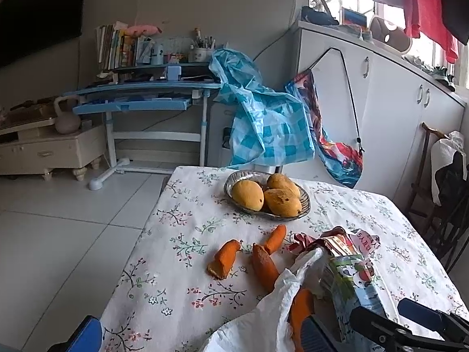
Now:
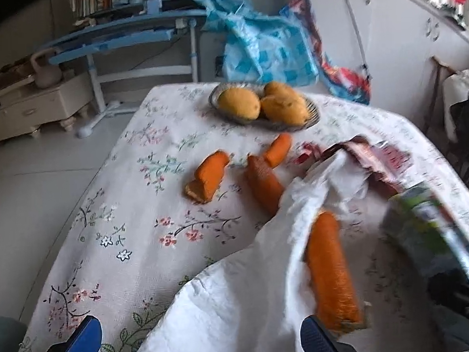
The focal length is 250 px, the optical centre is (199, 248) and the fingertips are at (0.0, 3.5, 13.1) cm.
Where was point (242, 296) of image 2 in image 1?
[248, 342]
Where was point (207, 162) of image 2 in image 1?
[224, 249]
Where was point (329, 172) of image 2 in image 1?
[310, 264]
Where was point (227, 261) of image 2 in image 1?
[238, 320]
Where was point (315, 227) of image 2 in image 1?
[297, 300]
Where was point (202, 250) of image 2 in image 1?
[221, 312]
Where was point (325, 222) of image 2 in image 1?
[304, 297]
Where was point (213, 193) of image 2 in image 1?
[228, 272]
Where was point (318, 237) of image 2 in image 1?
[298, 307]
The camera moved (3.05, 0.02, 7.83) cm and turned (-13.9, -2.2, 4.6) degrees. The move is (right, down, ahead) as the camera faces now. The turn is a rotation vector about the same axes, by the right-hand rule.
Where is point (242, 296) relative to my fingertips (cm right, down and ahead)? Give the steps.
Same point in image 1: (248, 342)
Lens distortion: too large to triangulate
Depth ≈ 12.8 cm
Right of the camera = (x − centre x) × depth / focal length = (242 − 199) × 12.8 / 250 = 2.2 cm
Down from the camera = (y − centre y) × depth / focal length = (296 − 248) × 12.8 / 250 = 2.5 cm
From the fingertips = (right, down, depth) − fingertips = (2.2, 2.5, 12.8) − (0.0, 3.5, 13.1) = (2.2, -1.0, -0.3) cm
Would closing now pinch that exact spot? maybe
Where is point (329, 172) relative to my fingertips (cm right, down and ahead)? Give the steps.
Same point in image 1: (310, 264)
Lens distortion: too large to triangulate
Depth ≈ 13.8 cm
Right of the camera ≈ 8.3 cm
Down from the camera ≈ -4.8 cm
From the fingertips = (right, down, depth) − fingertips = (8.3, -4.8, 13.8) − (0.0, 3.5, 13.1) = (8.3, -8.3, 0.7) cm
Would closing now pinch that exact spot? no
